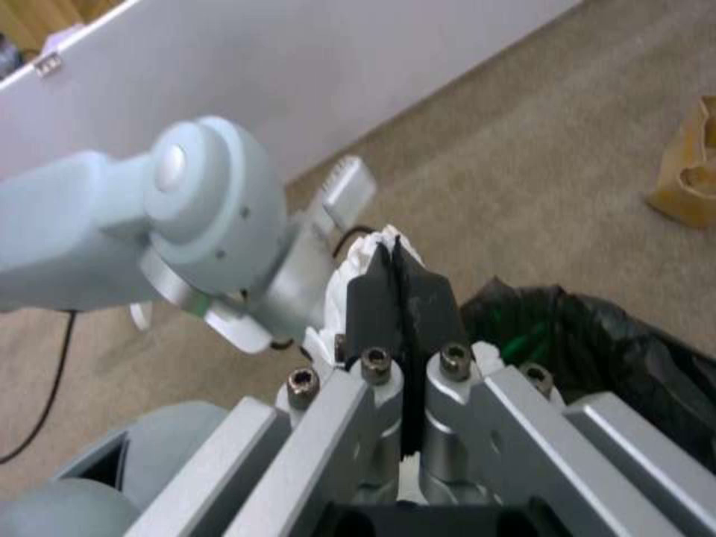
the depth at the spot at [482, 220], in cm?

About 70.6 centimeters from the camera.

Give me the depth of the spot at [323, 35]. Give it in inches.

29.0 inches.

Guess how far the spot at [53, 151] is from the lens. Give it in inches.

Estimated at 27.8 inches.

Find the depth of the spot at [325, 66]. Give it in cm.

Estimated at 77.2 centimeters.

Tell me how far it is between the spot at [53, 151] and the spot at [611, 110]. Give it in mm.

1107 millimeters

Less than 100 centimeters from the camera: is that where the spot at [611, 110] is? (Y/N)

Y.

